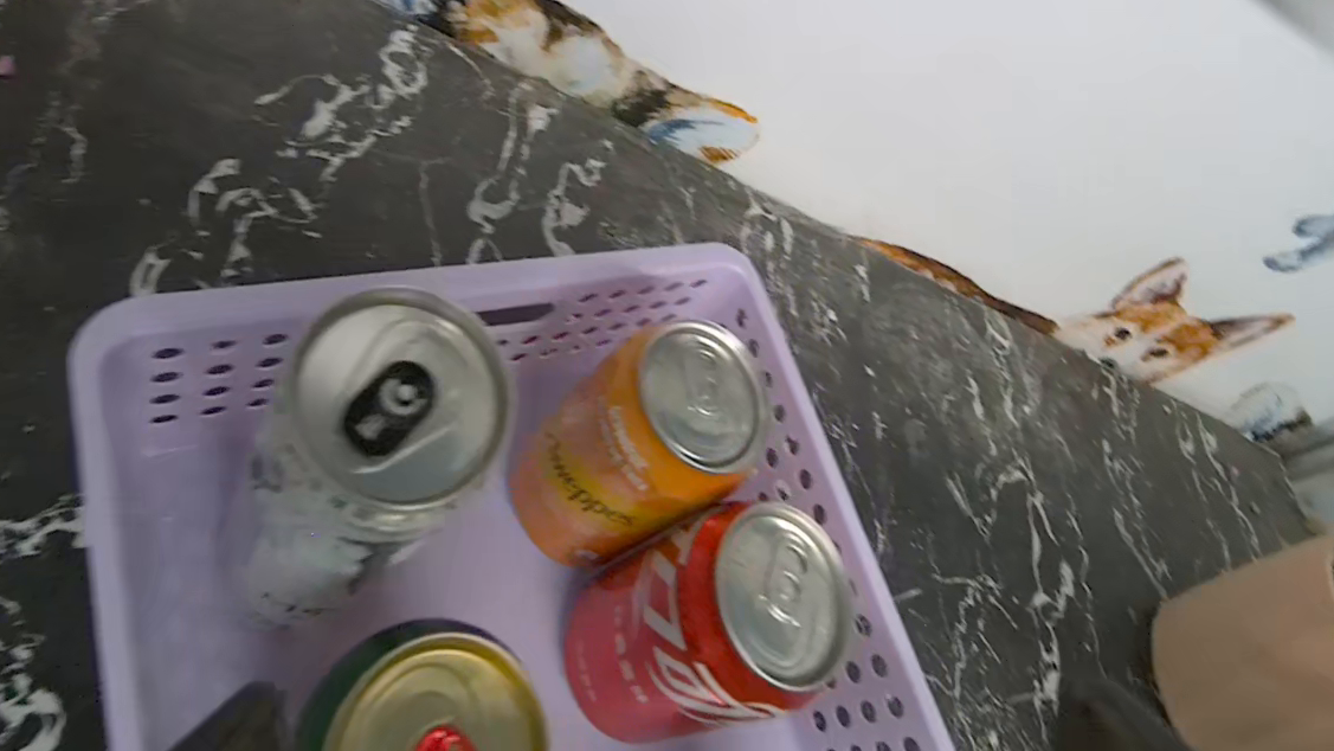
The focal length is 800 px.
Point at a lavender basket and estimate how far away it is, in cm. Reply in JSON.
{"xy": [176, 363], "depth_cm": 24.8}
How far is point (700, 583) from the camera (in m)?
0.253
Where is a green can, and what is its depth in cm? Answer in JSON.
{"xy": [420, 748], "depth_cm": 18.8}
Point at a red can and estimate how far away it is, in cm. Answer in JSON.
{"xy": [713, 624], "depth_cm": 24.8}
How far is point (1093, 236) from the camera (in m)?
0.573
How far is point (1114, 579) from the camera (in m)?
0.533
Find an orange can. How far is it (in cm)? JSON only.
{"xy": [650, 442], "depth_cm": 26.6}
